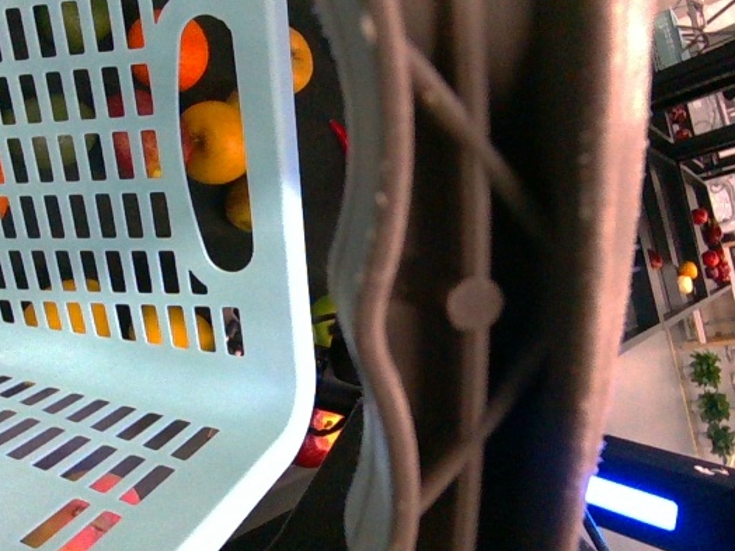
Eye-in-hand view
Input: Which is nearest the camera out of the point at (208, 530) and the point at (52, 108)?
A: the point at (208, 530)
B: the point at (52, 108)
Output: A
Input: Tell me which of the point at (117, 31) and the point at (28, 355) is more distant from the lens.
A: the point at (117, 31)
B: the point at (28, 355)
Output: B
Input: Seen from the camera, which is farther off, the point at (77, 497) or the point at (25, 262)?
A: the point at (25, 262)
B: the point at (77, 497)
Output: A
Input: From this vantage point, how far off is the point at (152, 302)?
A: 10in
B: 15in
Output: A
